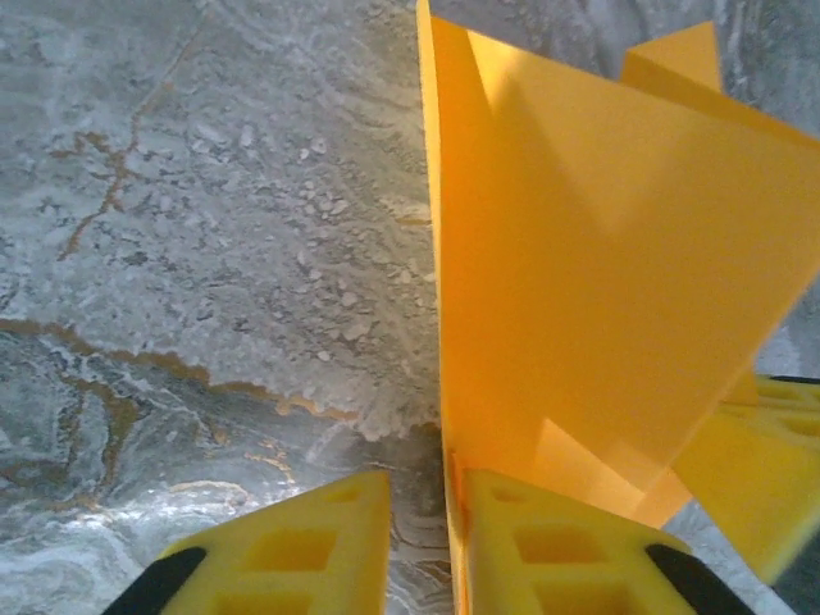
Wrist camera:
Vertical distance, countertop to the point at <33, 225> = 0 millimeters
